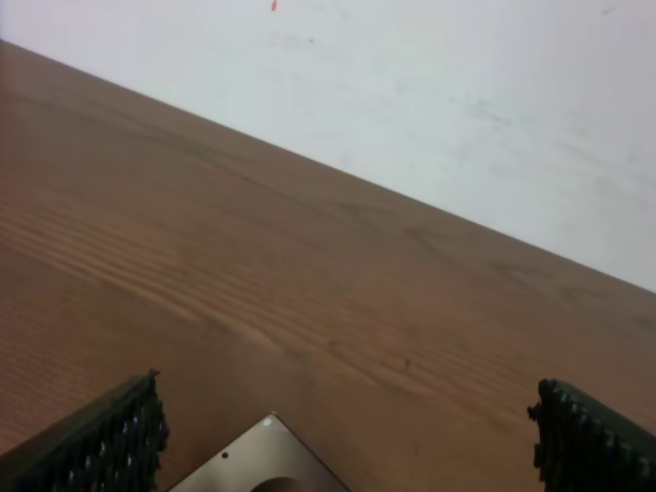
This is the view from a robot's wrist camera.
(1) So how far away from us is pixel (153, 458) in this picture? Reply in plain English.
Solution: Looking through the camera, pixel (153, 458) is about 9.6 cm away.
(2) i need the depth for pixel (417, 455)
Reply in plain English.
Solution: Seen from the camera, pixel (417, 455) lies at a depth of 28.4 cm.
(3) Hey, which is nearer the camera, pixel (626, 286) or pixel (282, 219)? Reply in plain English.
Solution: Comparing how far pixel (626, 286) and pixel (282, 219) are from the camera, the nearer is pixel (282, 219).
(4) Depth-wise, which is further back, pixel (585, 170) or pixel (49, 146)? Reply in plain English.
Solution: Of pixel (585, 170) and pixel (49, 146), the one farther from the camera is pixel (585, 170).
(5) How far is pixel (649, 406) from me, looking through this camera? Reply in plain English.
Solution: The z-distance from the camera to pixel (649, 406) is 39.7 cm.
